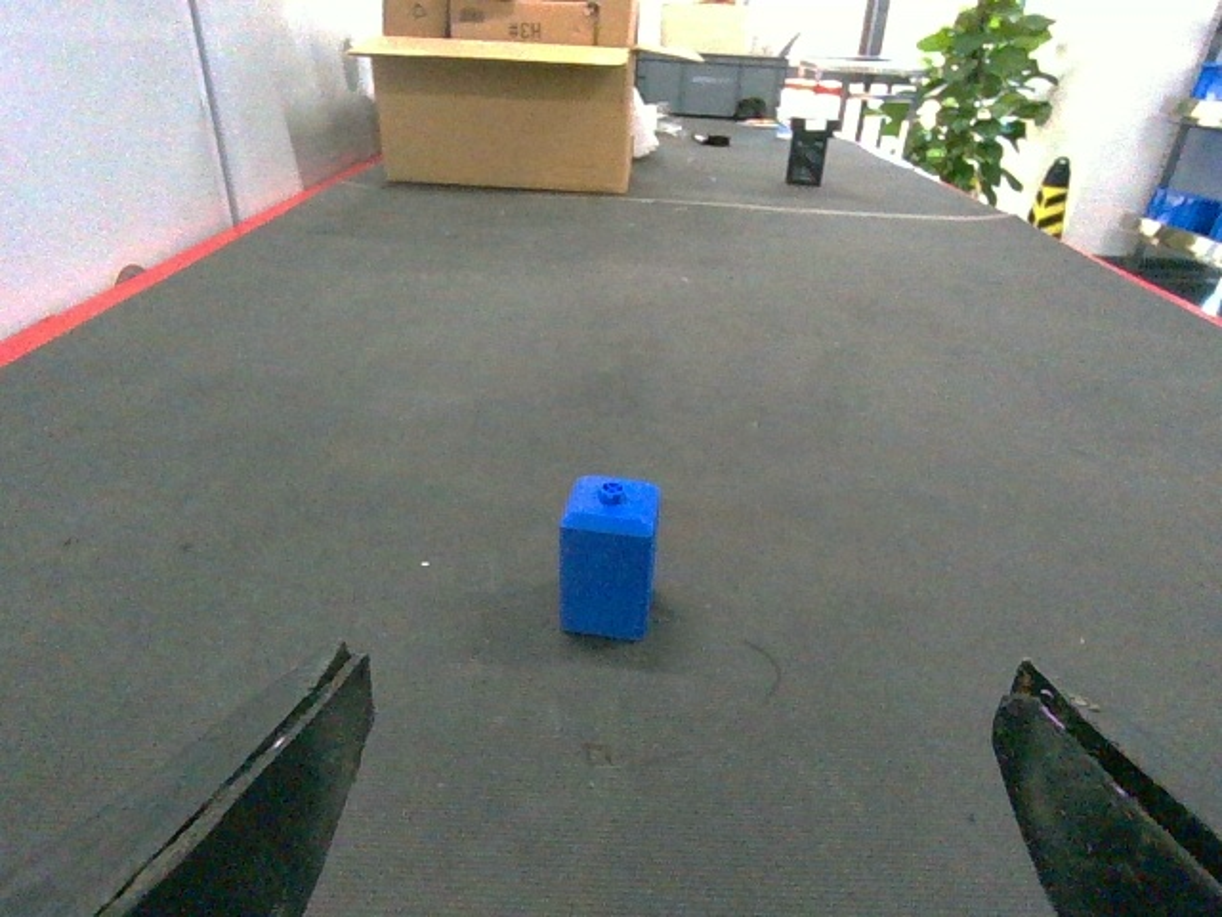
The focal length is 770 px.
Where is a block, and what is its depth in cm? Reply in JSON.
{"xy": [611, 558], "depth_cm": 37.6}
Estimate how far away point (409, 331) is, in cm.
78.3
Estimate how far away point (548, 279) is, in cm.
95.8
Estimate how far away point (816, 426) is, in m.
0.635
